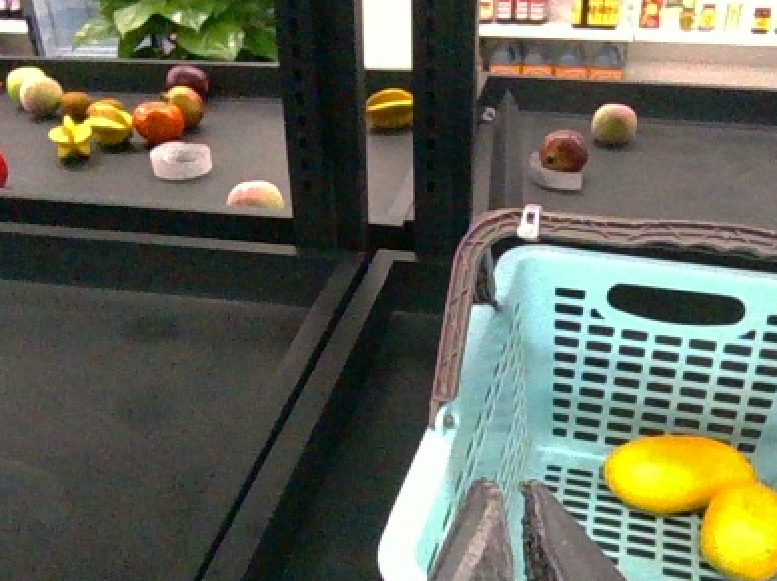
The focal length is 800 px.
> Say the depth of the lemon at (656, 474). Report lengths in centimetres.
63.1 cm
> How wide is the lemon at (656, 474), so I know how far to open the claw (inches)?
2.5 in
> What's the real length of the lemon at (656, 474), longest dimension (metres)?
0.115 m
